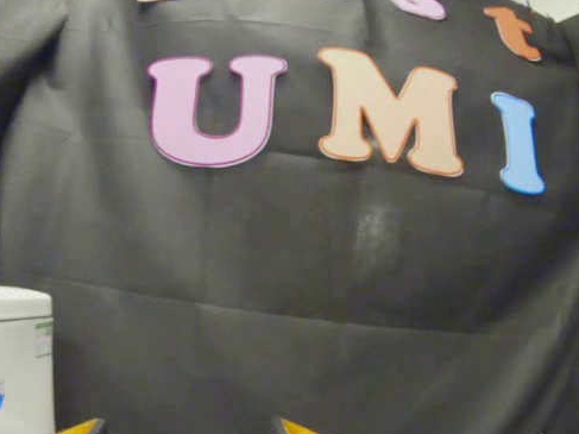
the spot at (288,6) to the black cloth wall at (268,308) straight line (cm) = 82
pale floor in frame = no
